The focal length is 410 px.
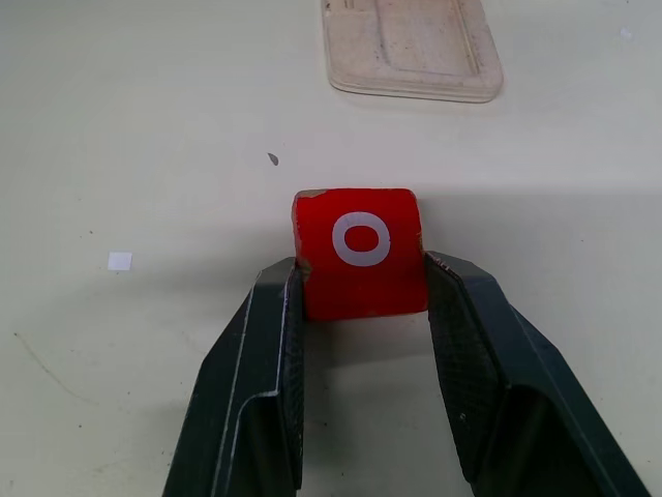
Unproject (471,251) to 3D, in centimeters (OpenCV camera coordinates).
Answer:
(4.0, 0.1, 11.3)

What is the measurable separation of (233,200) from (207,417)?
6.5 centimetres

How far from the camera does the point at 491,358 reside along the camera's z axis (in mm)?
62

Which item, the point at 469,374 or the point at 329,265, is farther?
the point at 329,265

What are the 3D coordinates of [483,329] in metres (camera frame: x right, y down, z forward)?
(0.026, 0.013, 0.066)

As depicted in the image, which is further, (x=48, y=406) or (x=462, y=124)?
(x=462, y=124)

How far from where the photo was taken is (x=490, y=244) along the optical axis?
114 mm

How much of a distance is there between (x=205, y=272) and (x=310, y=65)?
78 mm

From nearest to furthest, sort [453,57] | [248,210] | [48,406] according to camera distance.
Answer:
1. [48,406]
2. [248,210]
3. [453,57]

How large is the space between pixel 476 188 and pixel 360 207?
0.044 metres

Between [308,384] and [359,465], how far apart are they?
0.020 meters

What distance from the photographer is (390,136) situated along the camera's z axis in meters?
0.126

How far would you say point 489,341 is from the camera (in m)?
0.064

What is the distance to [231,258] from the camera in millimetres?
102

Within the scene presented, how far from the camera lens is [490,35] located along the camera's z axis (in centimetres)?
15.3

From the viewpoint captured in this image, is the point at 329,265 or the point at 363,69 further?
the point at 363,69

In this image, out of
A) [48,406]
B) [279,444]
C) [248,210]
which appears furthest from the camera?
[248,210]

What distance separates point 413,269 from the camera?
9.5 centimetres

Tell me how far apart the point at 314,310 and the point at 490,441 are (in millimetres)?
42

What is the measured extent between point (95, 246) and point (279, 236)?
0.045m

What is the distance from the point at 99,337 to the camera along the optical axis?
0.298 feet

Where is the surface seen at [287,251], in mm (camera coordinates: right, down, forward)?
(-10, 1, 106)

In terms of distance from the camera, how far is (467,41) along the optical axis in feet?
0.487
